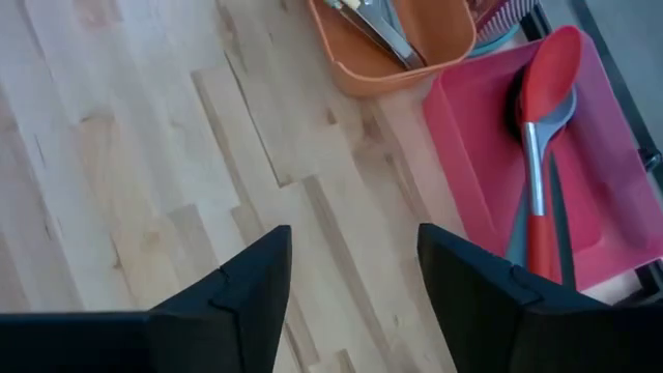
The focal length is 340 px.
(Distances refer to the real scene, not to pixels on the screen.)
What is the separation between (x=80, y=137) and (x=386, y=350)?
393 millimetres

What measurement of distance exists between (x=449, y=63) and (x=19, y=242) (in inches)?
17.82

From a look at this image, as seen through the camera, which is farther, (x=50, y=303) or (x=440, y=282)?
(x=50, y=303)

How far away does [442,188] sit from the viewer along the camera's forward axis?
390 mm

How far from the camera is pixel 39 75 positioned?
347 mm

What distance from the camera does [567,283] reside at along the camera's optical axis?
0.31 meters

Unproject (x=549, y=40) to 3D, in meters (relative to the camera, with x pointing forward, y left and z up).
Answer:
(0.339, -0.223, 0.146)

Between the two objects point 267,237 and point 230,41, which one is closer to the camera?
point 267,237

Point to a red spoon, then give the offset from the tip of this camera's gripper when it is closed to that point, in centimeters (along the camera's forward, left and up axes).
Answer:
(540, 135), offset (24.7, -21.3, 7.1)

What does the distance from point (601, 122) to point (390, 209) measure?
0.26 metres

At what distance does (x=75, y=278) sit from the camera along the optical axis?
13.00 inches

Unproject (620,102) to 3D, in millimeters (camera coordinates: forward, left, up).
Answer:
(1432, -1243, 354)

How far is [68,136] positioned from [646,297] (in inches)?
26.27

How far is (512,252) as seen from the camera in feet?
1.03

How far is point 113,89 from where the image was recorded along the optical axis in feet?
1.17

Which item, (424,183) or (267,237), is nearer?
(267,237)

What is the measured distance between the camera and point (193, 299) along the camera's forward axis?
0.06 meters

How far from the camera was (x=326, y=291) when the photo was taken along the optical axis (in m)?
0.36
